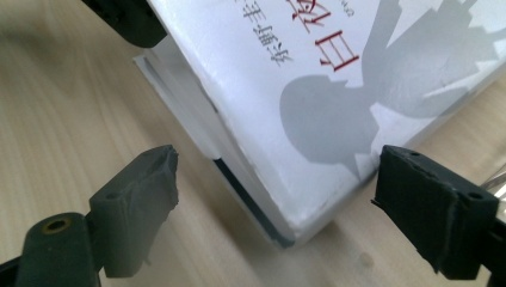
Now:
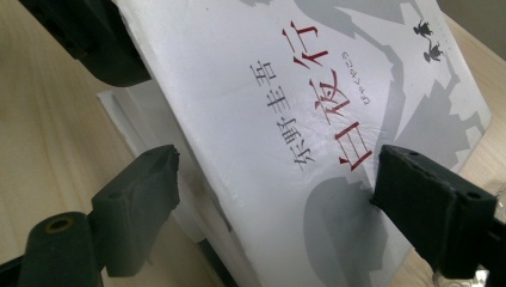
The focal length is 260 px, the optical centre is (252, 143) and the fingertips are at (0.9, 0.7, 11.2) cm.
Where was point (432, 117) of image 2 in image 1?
[440, 27]
